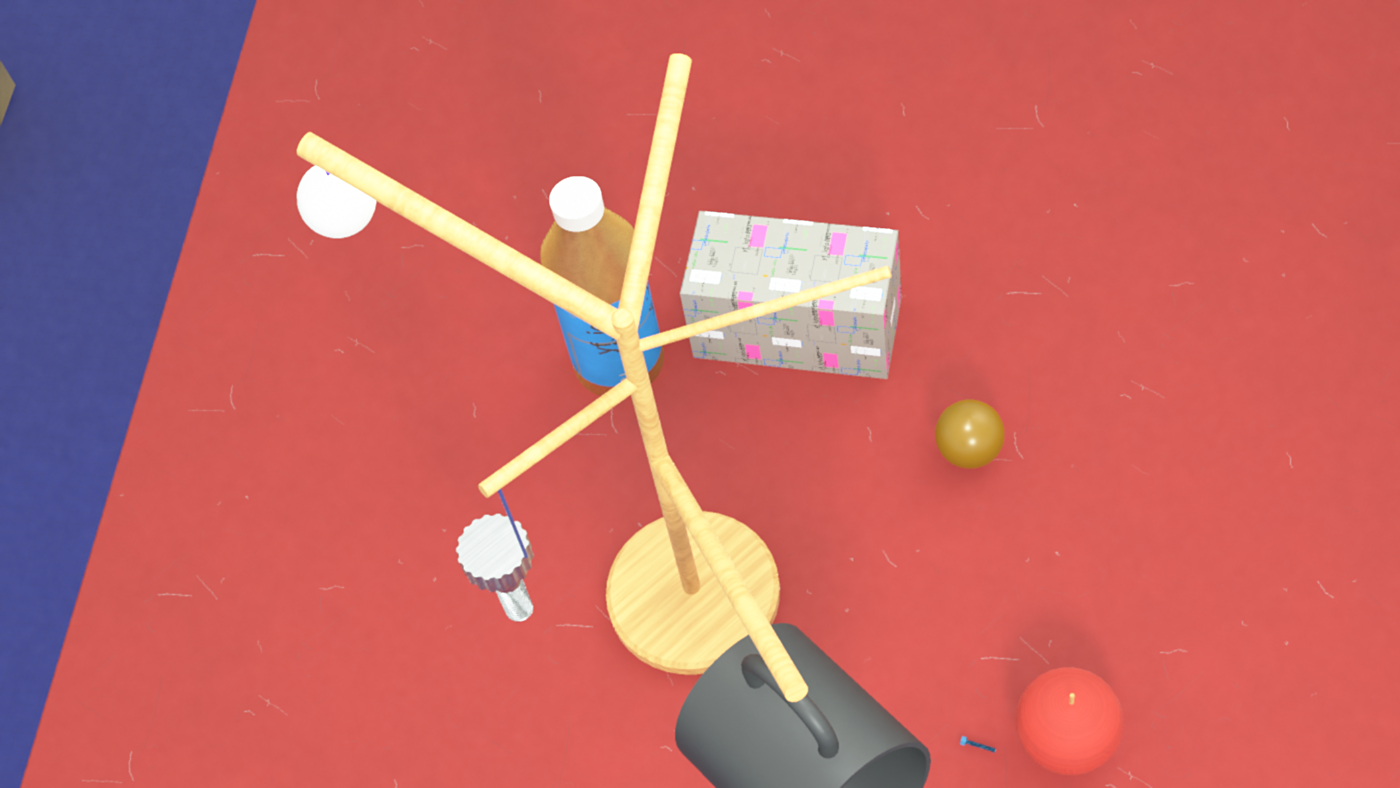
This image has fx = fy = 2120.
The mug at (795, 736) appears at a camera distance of 1.04 meters.
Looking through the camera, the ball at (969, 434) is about 1.29 meters away.
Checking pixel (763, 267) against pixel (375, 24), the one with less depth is pixel (763, 267).
